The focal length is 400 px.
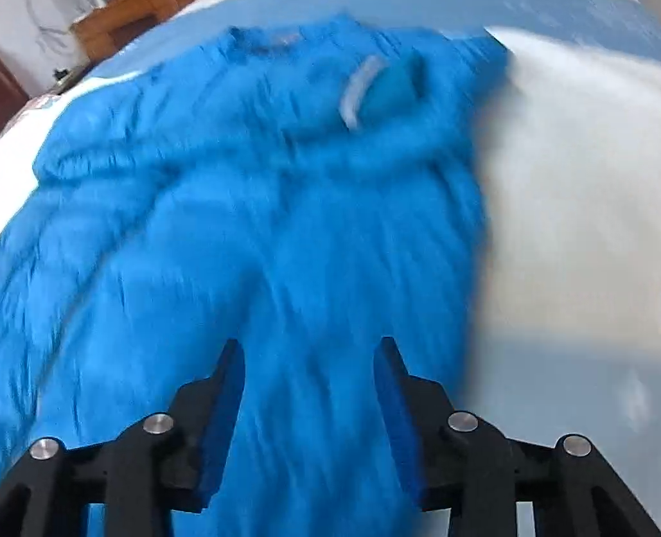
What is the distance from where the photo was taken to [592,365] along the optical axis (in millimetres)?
150

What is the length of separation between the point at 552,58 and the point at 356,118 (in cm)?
21.8

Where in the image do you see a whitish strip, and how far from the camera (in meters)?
(361, 89), 0.271 meters

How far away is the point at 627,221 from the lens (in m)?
0.185

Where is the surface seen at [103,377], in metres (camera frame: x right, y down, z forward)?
(-0.122, 0.061, 0.185)

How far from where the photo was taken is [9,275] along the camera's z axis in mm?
271

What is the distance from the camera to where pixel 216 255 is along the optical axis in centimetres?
21.7

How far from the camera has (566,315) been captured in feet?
0.550

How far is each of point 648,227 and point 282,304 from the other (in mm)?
215

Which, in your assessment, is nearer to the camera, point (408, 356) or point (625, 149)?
point (408, 356)

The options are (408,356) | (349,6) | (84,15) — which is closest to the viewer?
(408,356)

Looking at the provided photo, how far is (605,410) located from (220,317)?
188 millimetres

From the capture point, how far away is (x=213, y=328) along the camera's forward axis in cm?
18.9

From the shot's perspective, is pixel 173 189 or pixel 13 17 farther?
pixel 13 17

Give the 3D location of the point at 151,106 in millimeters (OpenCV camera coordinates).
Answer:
(-191, -173, 372)

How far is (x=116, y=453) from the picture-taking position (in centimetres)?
6.2

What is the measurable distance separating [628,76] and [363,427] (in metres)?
0.379

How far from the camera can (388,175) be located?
226mm
